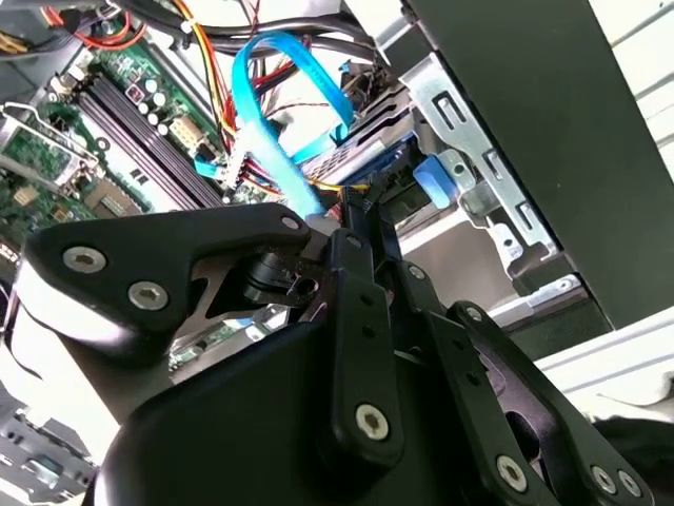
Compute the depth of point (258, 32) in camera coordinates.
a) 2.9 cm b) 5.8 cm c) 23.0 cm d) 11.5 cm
c) 23.0 cm
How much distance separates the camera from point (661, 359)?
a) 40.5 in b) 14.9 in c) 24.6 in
b) 14.9 in
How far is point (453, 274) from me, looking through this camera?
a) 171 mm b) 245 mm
b) 245 mm
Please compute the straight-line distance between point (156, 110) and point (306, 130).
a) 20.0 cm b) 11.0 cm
b) 11.0 cm
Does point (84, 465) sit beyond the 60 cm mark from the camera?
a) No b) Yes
a) No
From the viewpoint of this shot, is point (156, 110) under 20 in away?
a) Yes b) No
a) Yes
